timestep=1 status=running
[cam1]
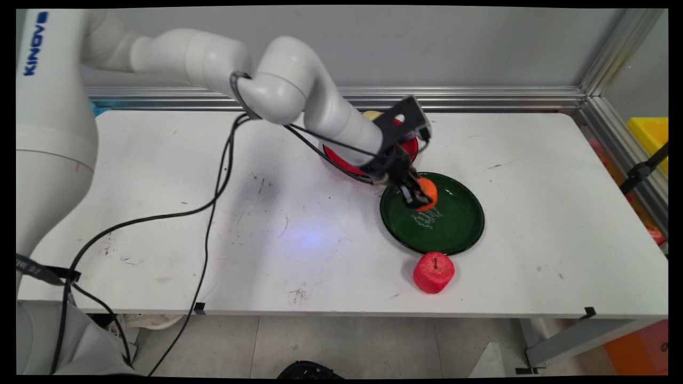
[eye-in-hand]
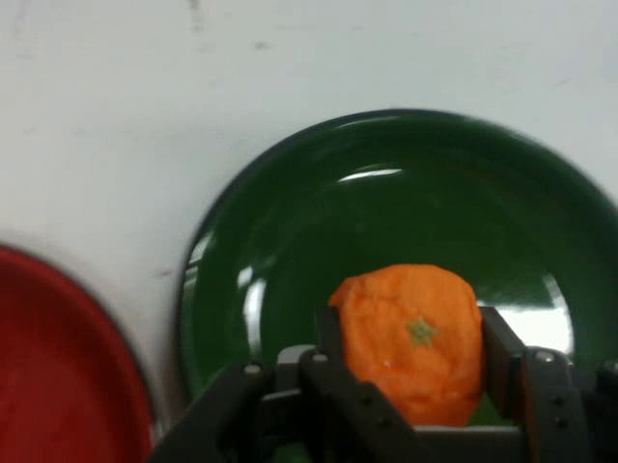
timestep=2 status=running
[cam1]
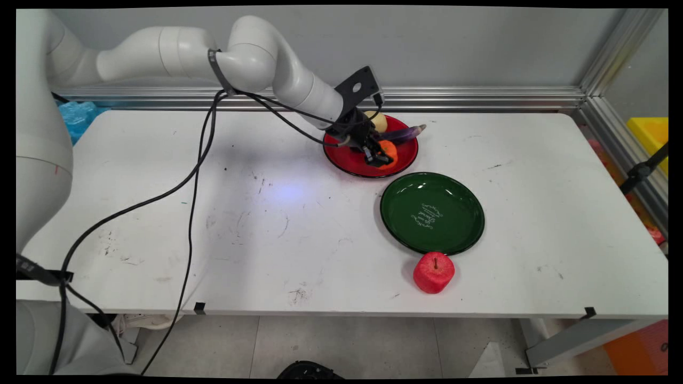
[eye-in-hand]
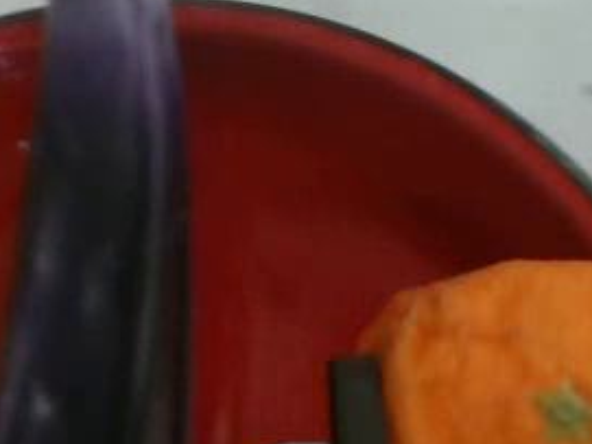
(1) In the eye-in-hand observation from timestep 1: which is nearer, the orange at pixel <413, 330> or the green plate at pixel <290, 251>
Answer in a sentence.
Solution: The orange is closer.
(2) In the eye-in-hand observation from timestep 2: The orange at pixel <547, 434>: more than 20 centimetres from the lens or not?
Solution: No.
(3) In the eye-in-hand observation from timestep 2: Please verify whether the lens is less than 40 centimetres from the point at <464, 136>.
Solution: Yes.
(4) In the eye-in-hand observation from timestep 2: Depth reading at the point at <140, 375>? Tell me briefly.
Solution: Estimated at 24.5 centimetres.
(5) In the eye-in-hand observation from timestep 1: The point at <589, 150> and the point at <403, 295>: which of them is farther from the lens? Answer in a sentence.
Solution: The point at <589, 150> is further away.
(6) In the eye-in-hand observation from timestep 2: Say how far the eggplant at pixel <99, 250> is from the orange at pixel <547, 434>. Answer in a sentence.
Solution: They're about 11.1 centimetres apart.
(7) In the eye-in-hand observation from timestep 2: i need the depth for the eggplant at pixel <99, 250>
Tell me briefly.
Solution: Around 24.8 centimetres.
